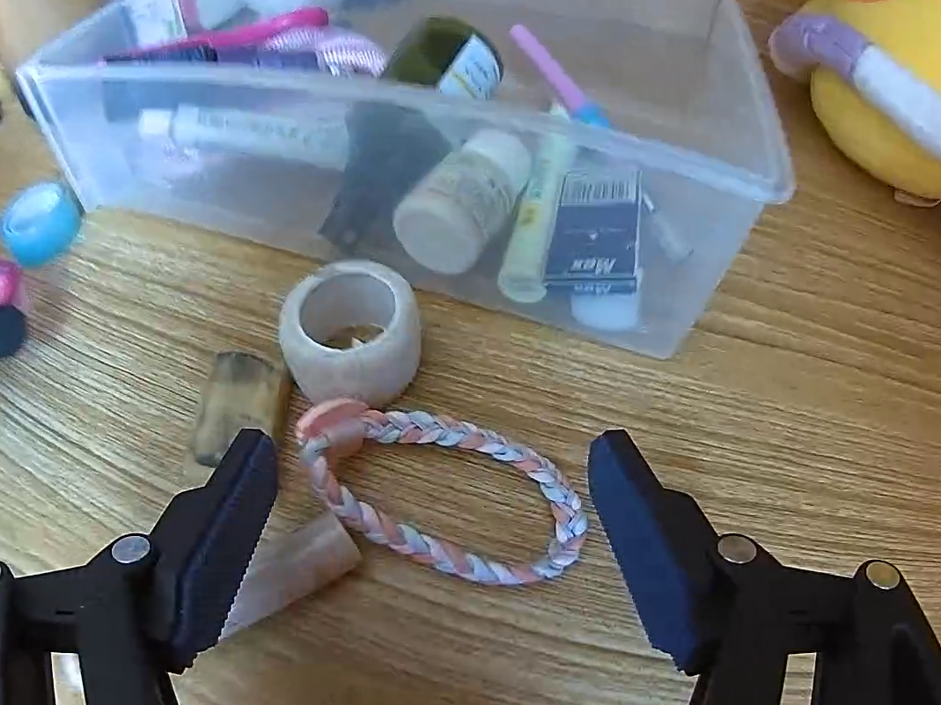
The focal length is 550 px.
**Question:** Before the grasp: does the small white bottle at (457, 210) fit within a 2 inches grip aperture?
**Answer:** yes

**Question:** Width across the white tape roll, please. (in inches)
**Answer:** About 1.5 inches.

**Question:** Estimate the true distance between the white tape roll at (349, 294) and the small white bottle at (457, 210). (in inches)
**Answer:** Around 1.5 inches, point to point.

**Question:** the depth at the white tape roll? (in inches)
**Answer:** About 6.1 inches from the camera.

